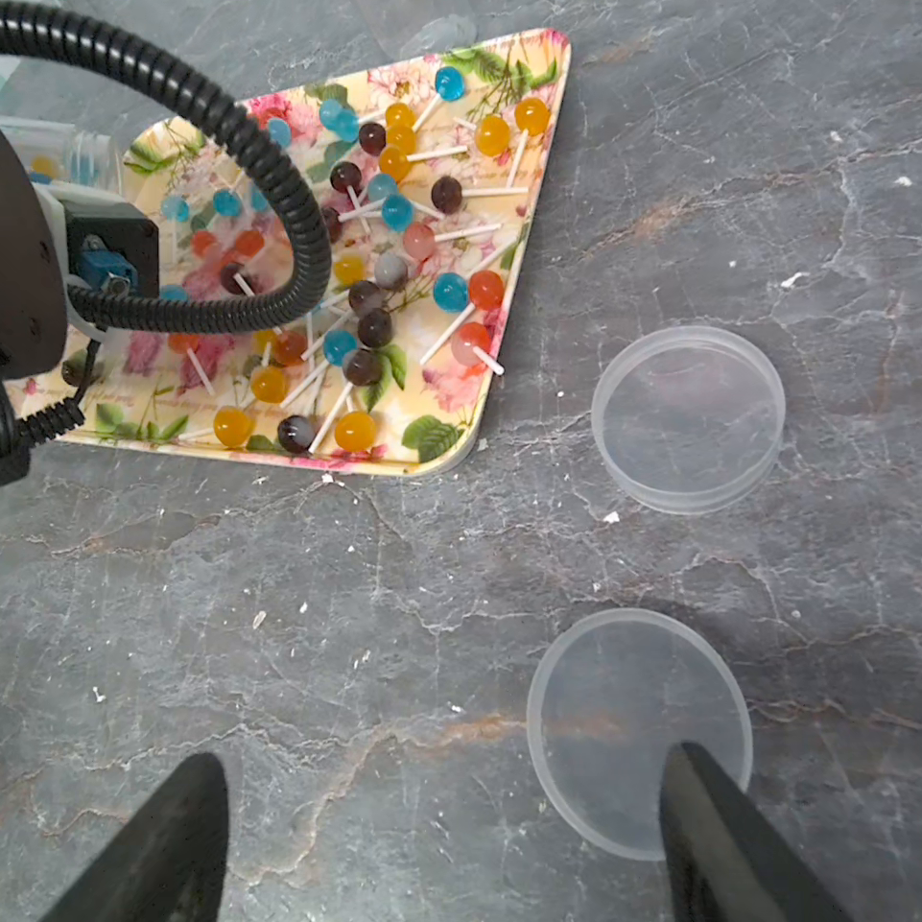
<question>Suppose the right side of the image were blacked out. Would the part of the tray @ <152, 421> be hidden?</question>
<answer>no</answer>
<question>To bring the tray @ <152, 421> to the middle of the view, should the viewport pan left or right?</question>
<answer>left</answer>
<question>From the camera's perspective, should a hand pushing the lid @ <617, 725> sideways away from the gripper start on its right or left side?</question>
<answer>left</answer>
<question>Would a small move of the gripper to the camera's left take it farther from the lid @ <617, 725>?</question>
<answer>yes</answer>
